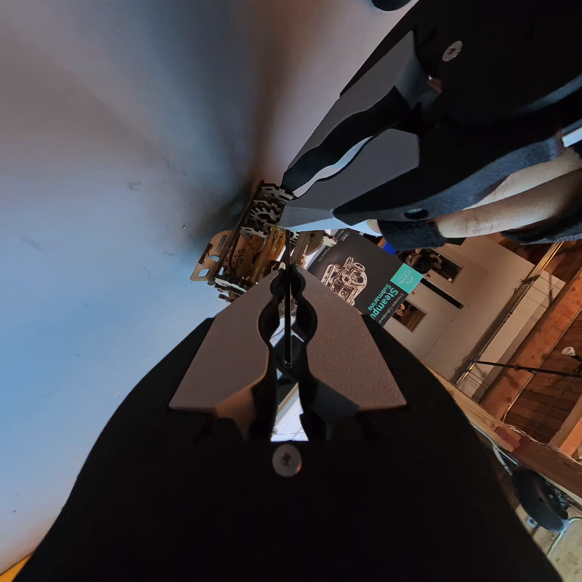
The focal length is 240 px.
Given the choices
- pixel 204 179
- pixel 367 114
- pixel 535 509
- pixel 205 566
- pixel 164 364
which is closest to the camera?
pixel 205 566

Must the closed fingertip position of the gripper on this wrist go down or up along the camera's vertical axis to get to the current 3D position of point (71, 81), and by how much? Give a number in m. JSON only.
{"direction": "up", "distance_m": 0.055}

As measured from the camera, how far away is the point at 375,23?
0.18m

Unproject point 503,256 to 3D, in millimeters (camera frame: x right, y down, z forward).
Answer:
(3937, -637, 4521)

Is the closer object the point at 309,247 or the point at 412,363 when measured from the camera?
the point at 412,363

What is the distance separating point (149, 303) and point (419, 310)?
507.4 centimetres

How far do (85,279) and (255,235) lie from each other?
10.1 centimetres

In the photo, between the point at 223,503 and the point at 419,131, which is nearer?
the point at 223,503

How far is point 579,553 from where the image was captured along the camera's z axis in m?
2.25

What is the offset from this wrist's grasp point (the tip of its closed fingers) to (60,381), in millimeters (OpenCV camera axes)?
(-146, 71, 3)

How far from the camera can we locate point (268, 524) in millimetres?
42

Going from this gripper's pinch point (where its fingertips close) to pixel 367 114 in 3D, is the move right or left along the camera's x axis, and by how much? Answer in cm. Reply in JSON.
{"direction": "right", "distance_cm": 3.8}

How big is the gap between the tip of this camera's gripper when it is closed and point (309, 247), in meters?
0.06

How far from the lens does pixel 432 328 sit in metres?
4.48

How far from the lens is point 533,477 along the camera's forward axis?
2.15m

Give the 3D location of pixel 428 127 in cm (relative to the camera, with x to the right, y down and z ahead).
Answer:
(5.0, -6.0, 8.9)

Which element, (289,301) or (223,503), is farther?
(289,301)

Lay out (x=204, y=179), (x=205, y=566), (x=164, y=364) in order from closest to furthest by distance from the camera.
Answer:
(x=205, y=566) → (x=164, y=364) → (x=204, y=179)

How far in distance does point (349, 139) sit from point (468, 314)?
5357 mm

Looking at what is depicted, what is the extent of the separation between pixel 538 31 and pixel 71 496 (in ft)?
0.50

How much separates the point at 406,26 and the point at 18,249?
18.4cm

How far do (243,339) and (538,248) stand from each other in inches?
249.34

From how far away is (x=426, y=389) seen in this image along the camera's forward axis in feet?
0.23

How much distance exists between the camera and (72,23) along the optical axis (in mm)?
72

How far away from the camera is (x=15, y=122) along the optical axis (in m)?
0.07

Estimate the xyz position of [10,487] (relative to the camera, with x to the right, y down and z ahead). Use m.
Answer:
(-0.208, 0.146, 0.181)

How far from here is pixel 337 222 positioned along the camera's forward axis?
0.401 feet
